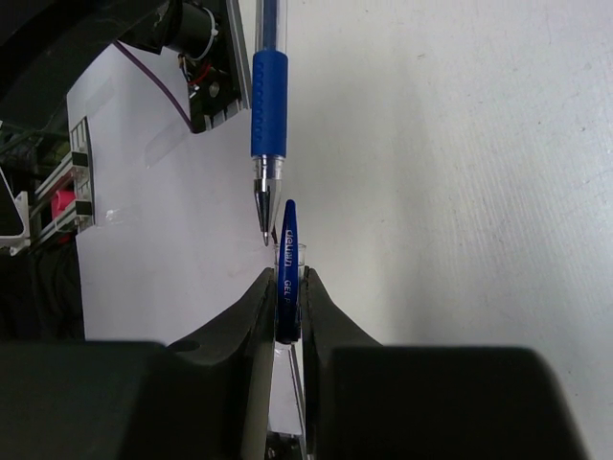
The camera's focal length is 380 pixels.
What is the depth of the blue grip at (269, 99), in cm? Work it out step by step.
Real span ~ 2.9 cm
Edges: (268, 156), (270, 50)
Apparent span = sqrt((270 - 268)**2 + (156 - 50)**2) = 106 px
Depth = focal length * real span / apparent span = 380 * 2.9 / 106 = 10.4 cm
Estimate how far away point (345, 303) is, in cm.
36.5
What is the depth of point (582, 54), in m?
0.246
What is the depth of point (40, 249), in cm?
94.9
